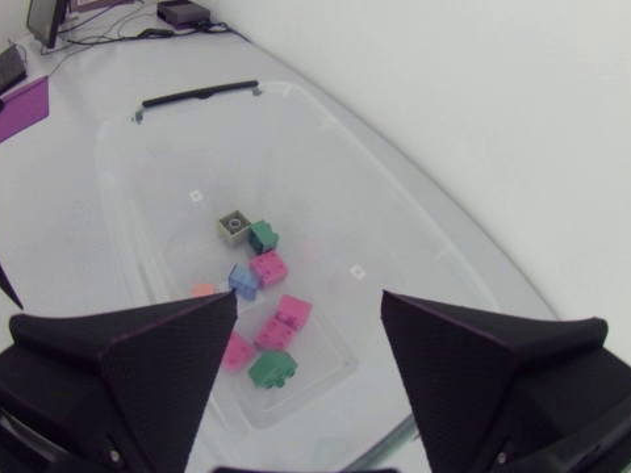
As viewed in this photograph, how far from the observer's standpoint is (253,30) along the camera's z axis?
673 millimetres

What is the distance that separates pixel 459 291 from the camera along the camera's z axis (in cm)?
18.6

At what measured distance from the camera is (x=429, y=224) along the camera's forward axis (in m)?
0.199

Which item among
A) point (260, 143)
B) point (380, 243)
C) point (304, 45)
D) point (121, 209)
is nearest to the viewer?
point (121, 209)

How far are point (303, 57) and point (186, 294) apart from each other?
23.05 inches

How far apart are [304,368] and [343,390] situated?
4.9cm

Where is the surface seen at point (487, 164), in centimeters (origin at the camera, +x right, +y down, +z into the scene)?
(29.1, -11.8, 43.7)

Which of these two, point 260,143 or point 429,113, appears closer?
point 260,143

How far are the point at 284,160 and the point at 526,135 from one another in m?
0.372

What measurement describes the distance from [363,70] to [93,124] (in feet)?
1.720

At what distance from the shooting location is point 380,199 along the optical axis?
0.221 meters

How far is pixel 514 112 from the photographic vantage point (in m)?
0.356

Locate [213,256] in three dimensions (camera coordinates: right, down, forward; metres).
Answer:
(-0.118, 0.024, 0.333)

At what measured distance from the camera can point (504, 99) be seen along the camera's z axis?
0.359 m

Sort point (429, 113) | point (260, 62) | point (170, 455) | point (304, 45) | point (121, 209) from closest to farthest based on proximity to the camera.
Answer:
point (170, 455), point (121, 209), point (429, 113), point (304, 45), point (260, 62)

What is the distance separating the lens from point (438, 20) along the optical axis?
360mm

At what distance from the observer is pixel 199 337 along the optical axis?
8.0cm

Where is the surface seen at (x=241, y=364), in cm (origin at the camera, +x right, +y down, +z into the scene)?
(-6.9, 12.1, 25.7)

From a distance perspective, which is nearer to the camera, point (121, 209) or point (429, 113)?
point (121, 209)

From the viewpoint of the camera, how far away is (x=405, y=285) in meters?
0.222

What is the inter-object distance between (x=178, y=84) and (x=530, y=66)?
637 millimetres

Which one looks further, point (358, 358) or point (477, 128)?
point (477, 128)

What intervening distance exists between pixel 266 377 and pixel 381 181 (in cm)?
18.4
